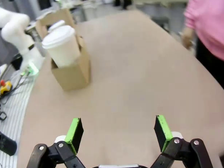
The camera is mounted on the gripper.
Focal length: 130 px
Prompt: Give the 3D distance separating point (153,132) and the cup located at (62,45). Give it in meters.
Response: 0.282 meters.

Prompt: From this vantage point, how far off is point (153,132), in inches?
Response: 9.9 inches.

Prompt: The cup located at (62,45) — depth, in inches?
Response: 11.4 inches.

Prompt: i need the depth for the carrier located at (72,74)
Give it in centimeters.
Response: 35.6 centimeters.

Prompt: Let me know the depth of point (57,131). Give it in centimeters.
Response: 29.8 centimeters.

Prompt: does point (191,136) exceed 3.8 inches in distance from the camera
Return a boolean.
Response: True

